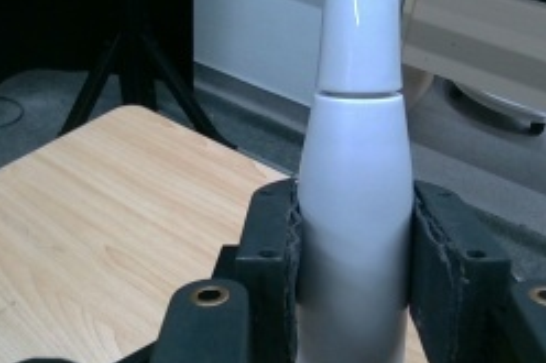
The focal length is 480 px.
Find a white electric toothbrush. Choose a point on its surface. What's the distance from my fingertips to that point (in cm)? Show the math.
Where the fingertips would meet: pixel (347, 216), depth ~ 11.2 cm
White electric toothbrush: pixel (353, 181), depth ~ 8.8 cm
Ahead = object depth - fingertip depth = 8.8 - 11.2 = -2.4 cm
Right of the fingertips ~ -0.1 cm
Down from the fingertips ~ -0.8 cm
Total distance = sqrt(ahead**2 + right**2 + down**2) = sqrt((-2.4)**2 + (-0.1)**2 + (-0.8)**2) = 2.5 cm
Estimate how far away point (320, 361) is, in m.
0.10
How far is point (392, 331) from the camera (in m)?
0.10
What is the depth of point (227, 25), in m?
1.63
